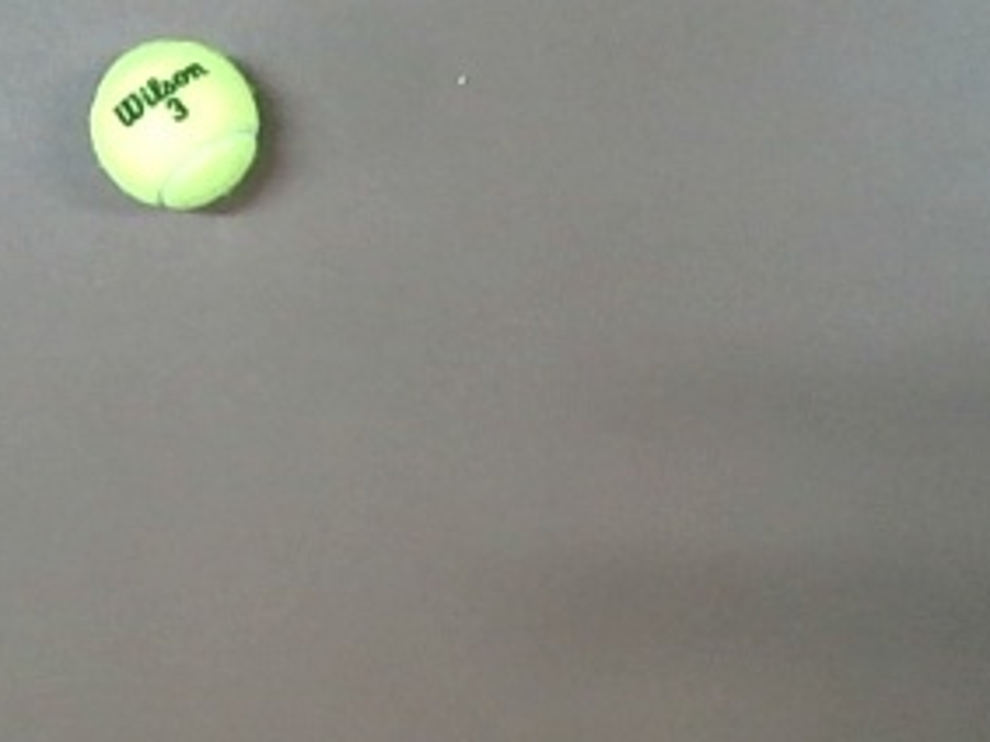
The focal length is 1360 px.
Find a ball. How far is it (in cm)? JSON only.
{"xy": [173, 106], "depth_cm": 53.6}
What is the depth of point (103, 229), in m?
0.602
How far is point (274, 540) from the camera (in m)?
0.623
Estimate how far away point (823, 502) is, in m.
0.617
